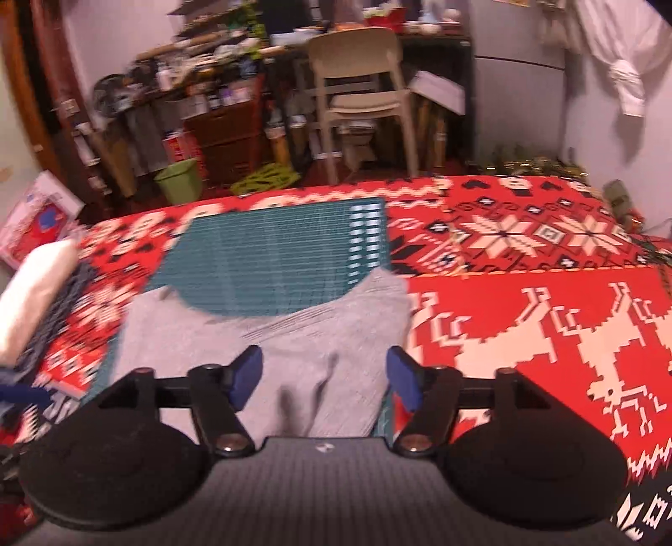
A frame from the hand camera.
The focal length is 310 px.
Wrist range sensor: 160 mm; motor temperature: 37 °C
[request] Depth-wise, how much farther is the surface at (299, 12) than the red patterned tablecloth located at (524, 302)? (Unit: cm) Leave out the unit.
[reply] 87.4
[request] What's the depth of the surface at (426, 20) in this frame? (Unit: cm) Leave out the unit.
[reply] 103.2
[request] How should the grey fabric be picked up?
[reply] Pinch it gently at an edge or a raised fold and lift slowly so it doesn't snag or drag the mat.
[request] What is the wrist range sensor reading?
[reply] 160 mm
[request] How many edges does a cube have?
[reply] A cube has twelve edges.
[request] What is the Euclidean distance between the surface at (159, 191) and the surface at (299, 12)? (Unit: cm) Leave out the unit.
[reply] 153.7
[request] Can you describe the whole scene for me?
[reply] In the foreground, a dark gripper faces a table covered with a red cloth decorated with white reindeer and snowflake-like shapes. A piece of grey fabric lies partly over a green mat on the table. Behind it are a pale chair, a cluttered desk and shelves, and a white curtain tied at the right.
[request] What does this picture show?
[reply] A robot gripper's view of a table with a red patterned cloth, a green mat and a piece of grey fabric lying on it, in a cluttered room.
